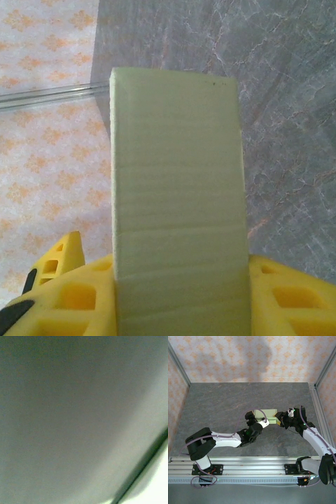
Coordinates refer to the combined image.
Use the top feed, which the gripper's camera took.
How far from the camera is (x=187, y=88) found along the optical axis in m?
0.084

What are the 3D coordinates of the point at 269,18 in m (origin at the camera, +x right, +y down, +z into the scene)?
(0.083, -0.122, 0.214)

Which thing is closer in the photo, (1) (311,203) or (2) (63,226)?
(1) (311,203)

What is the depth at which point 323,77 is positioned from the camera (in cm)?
18.7

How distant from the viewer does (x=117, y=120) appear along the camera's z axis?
0.079 metres

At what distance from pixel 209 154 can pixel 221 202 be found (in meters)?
0.015

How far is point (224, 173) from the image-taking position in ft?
0.272

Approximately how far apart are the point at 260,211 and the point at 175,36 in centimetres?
24.3

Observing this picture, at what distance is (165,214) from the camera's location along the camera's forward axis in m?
0.078

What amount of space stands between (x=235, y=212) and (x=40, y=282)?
17.6 centimetres

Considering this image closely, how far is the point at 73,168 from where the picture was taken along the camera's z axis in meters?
0.831

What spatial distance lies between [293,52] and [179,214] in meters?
0.187

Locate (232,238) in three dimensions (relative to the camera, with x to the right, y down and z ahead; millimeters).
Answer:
(19, 21, 81)

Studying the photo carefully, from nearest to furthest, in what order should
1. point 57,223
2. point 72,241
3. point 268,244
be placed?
point 72,241 → point 268,244 → point 57,223

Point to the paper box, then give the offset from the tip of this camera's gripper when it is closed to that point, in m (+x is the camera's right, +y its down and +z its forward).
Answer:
(175, 182), offset (-0.005, -0.030, -0.014)

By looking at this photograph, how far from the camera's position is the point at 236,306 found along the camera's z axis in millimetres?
80

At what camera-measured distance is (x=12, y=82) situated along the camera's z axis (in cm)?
76.3
